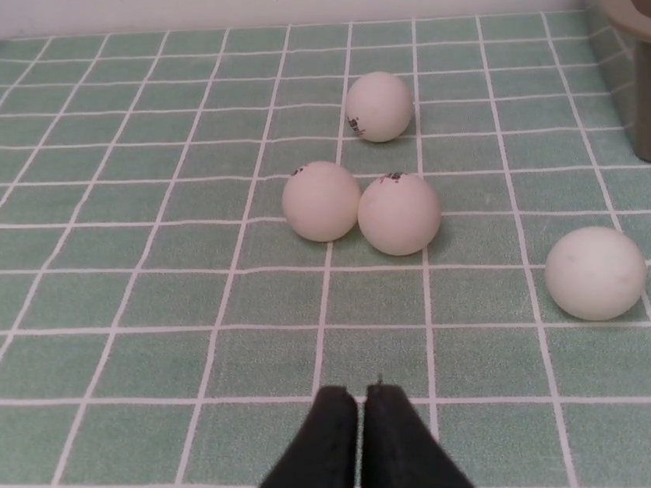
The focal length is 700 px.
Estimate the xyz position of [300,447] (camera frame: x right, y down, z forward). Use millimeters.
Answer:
(-3, 27, 92)

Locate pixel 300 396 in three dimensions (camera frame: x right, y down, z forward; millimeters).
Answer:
(-10, 60, 277)

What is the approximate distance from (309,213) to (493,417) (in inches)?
4.90

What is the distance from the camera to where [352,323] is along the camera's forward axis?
11.91 inches

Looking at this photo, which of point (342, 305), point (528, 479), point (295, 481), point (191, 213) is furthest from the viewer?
point (191, 213)

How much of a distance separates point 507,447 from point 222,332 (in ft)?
0.418

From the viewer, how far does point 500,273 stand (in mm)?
317

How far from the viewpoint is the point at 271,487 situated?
83 millimetres

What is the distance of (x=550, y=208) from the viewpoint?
34.5cm

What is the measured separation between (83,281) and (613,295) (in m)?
0.236

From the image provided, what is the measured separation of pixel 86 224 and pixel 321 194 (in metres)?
0.127

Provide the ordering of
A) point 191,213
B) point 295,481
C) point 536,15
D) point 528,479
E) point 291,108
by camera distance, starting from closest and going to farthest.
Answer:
point 295,481, point 528,479, point 191,213, point 291,108, point 536,15

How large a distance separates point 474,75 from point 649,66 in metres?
0.136

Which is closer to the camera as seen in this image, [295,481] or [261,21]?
[295,481]

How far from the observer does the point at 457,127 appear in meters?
0.403

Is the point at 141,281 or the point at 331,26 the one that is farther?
the point at 331,26

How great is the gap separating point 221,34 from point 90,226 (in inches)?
8.20

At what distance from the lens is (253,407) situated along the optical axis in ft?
0.903

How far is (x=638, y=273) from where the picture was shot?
0.278m

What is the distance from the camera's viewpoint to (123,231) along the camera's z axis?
36.0 cm

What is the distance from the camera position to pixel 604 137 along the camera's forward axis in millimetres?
383

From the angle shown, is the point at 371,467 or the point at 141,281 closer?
the point at 371,467

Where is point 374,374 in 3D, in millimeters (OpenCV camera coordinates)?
(20, 53, 281)
